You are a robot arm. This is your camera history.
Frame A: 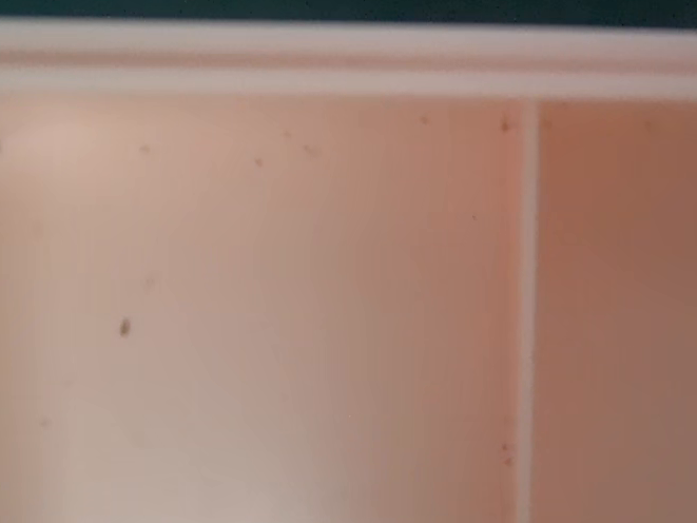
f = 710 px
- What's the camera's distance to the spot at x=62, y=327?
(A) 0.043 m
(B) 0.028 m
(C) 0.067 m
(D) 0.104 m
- D
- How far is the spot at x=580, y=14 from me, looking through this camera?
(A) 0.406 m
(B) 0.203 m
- B
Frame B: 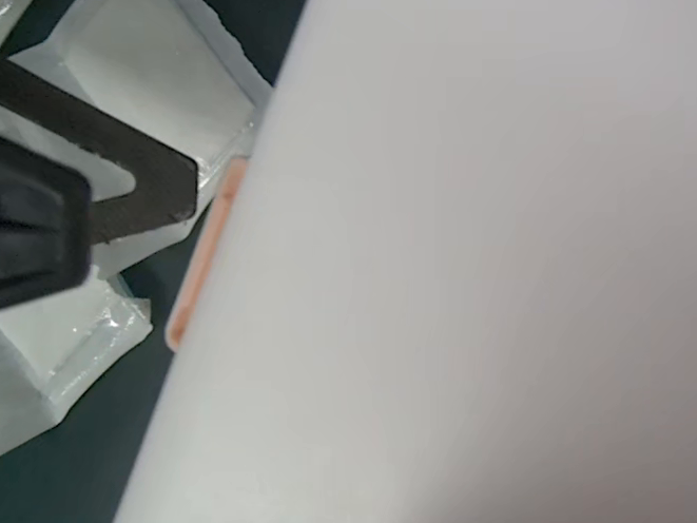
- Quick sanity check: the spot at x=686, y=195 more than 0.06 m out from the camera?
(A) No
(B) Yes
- B
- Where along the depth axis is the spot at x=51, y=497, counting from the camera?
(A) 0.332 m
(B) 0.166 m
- A
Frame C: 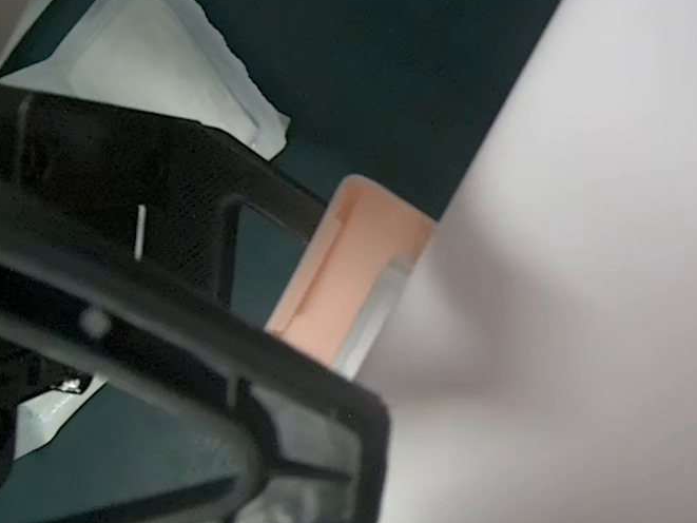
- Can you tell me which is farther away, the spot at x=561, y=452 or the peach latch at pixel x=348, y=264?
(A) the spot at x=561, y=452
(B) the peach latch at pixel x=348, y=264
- B
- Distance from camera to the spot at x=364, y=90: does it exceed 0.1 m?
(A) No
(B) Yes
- B
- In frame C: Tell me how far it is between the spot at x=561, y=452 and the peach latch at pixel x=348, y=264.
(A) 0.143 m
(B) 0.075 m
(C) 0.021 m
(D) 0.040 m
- B
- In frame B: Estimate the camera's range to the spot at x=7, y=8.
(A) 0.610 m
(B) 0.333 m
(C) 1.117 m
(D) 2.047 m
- B
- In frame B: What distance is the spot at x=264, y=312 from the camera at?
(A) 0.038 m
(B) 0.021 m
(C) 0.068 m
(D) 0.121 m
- D
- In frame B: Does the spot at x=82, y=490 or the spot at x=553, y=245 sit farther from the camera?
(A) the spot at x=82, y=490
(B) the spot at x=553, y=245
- A
